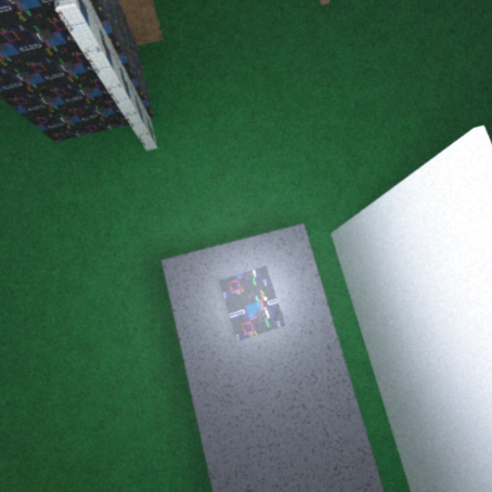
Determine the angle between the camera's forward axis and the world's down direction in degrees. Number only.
8
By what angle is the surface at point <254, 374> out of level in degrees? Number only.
0
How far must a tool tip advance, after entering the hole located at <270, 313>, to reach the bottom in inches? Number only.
0.2
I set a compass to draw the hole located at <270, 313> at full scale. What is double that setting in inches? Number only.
1.7
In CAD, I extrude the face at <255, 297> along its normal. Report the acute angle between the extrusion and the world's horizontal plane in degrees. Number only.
90
